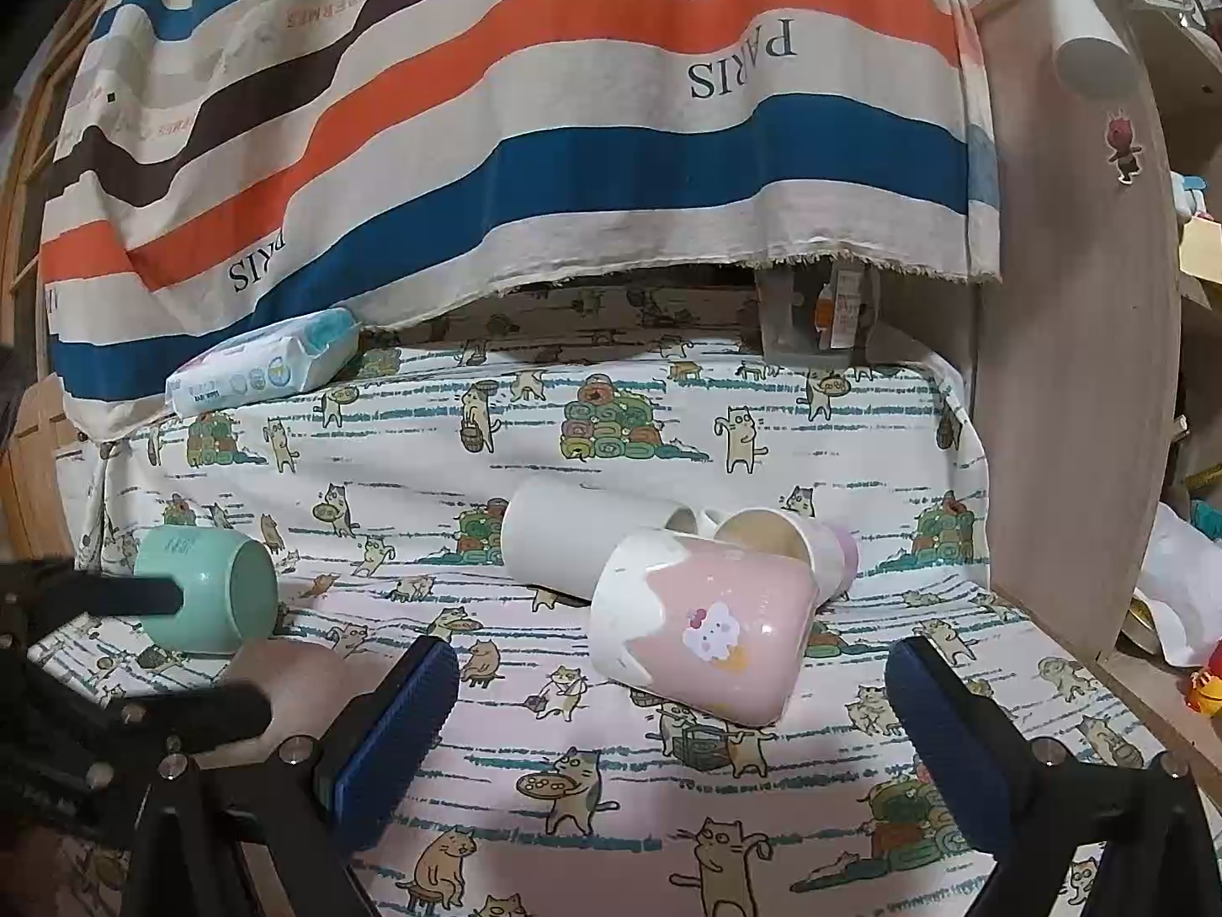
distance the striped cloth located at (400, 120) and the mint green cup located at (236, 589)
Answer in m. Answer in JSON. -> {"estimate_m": 0.384}
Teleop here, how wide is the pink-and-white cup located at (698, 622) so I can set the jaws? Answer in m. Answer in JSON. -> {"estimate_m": 0.096}
